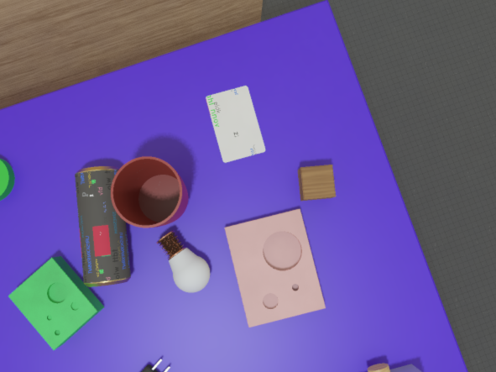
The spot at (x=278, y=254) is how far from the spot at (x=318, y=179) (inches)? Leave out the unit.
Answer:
4.1
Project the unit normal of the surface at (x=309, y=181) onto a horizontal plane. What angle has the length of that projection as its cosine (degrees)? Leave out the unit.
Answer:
90
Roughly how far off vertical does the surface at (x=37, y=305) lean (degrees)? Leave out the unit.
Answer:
90
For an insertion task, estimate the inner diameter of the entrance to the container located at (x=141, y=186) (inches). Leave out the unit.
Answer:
2.6
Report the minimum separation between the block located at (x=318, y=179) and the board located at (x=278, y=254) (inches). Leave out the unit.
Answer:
0.4
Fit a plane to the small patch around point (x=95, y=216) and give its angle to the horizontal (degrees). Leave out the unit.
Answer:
3
